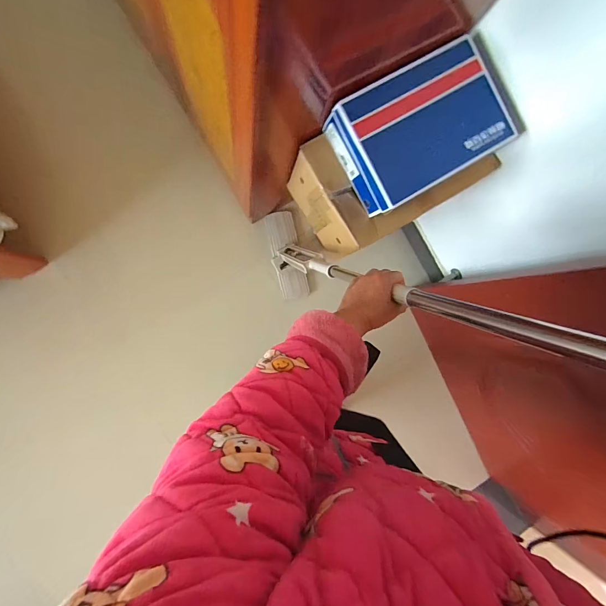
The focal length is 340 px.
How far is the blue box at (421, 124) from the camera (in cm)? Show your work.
Opposite edges: (342, 169), (499, 85)
True size ≈ 37.1 cm
Size in pixels = √((499 - 342)² + (169 - 85)²) = 178 px
Depth = focal length · true size / size in pixels = 340 · 37.1 / 178 = 70.9 cm
